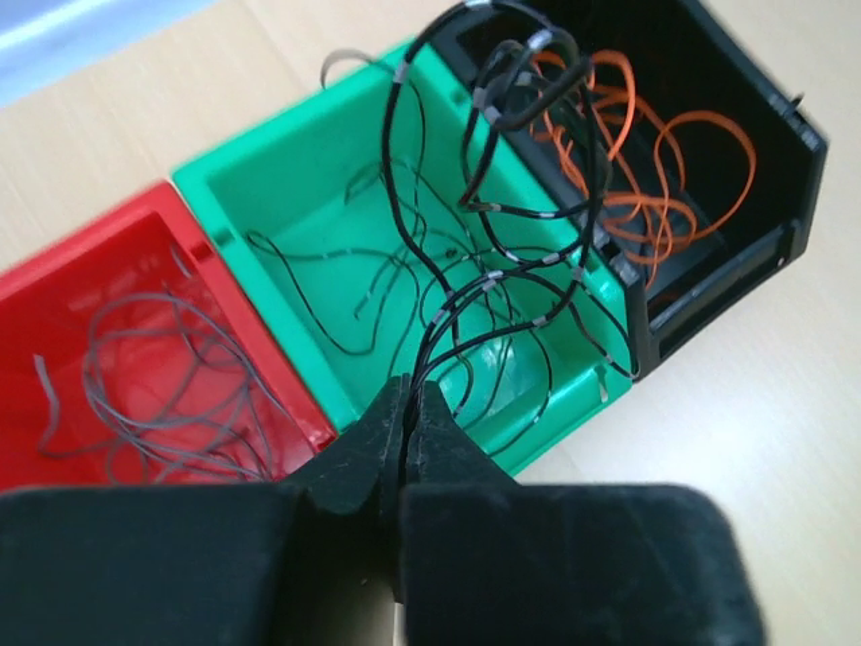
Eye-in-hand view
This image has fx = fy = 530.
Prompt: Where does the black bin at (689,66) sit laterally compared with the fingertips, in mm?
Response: right 130 mm

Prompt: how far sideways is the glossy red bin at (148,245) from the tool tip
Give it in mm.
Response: left 110 mm

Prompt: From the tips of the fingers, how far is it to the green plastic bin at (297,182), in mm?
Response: 140 mm

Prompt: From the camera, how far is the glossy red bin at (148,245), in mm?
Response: 212 mm

